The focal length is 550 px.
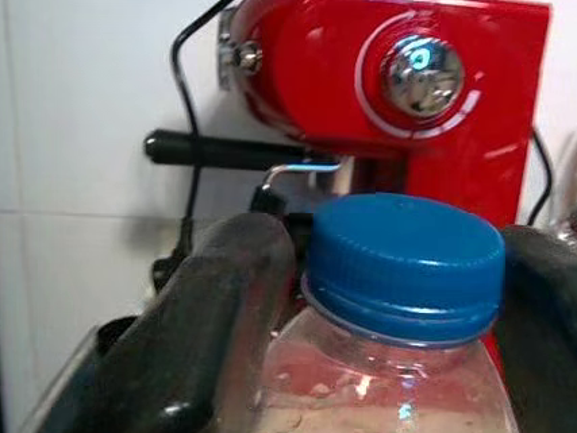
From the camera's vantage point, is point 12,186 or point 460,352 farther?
point 12,186

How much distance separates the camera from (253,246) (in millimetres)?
82

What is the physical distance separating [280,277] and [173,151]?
0.367 meters

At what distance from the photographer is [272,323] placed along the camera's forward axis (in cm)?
8.2

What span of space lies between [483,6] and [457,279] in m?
0.284

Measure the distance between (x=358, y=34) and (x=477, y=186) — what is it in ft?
0.407

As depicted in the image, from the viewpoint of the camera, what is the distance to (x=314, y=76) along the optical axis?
322mm

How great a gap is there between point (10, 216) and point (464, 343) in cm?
58.6

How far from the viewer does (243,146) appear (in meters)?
0.438

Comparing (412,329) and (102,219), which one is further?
(102,219)

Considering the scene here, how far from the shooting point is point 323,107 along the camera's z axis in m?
0.329

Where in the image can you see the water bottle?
(400, 408)

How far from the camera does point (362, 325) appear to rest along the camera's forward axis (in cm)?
8.0

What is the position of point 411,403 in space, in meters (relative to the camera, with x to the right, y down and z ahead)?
(0.019, 0.029, 0.083)

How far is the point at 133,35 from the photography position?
0.524m

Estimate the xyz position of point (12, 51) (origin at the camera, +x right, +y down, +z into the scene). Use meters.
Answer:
(-0.258, -0.155, 0.529)

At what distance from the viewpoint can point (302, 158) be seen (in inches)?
17.00

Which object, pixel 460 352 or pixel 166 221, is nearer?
pixel 460 352
